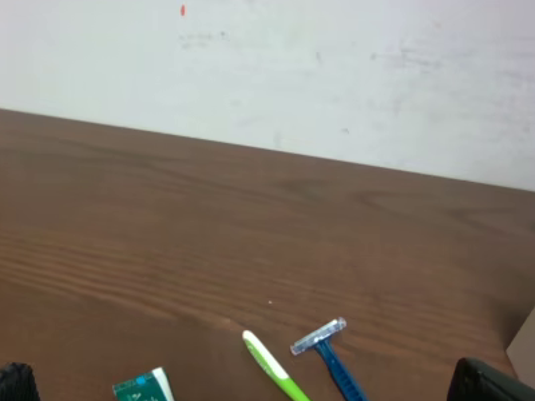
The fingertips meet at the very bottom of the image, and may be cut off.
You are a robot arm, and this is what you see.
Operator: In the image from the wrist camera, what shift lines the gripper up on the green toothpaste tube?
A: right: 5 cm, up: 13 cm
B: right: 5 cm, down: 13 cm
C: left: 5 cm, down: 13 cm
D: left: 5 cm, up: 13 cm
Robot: C: left: 5 cm, down: 13 cm
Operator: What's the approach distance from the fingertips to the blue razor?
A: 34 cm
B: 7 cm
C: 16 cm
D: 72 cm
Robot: C: 16 cm
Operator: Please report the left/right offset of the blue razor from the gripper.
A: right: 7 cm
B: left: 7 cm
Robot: A: right: 7 cm
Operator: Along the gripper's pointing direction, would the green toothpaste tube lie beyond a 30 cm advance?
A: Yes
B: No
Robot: B: No
